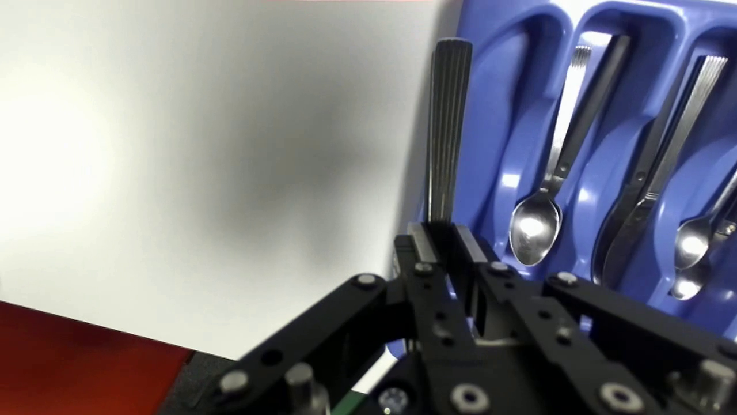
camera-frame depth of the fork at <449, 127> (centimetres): 15
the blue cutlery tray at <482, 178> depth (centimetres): 36
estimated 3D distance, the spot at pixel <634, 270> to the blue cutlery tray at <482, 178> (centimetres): 16
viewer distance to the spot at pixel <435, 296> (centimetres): 11
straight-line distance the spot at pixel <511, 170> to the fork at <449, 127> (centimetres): 21
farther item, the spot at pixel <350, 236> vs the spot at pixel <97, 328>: spot at pixel <97, 328>
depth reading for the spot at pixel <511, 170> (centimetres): 34
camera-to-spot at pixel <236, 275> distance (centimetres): 45
